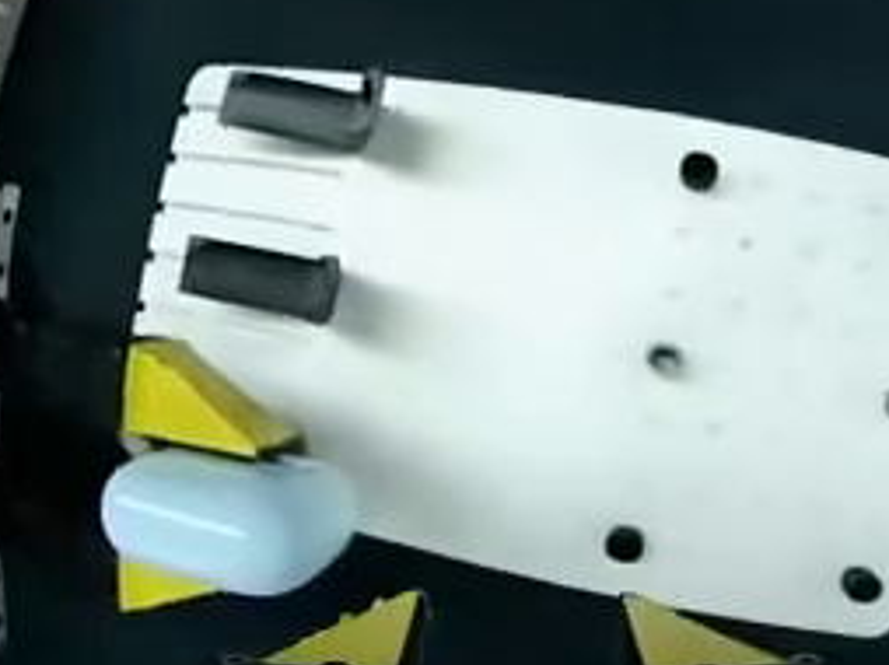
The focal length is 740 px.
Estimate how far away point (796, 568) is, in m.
0.219
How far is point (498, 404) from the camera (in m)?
0.239
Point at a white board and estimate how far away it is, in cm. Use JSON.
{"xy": [519, 232], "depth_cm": 24.0}
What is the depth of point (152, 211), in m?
0.276
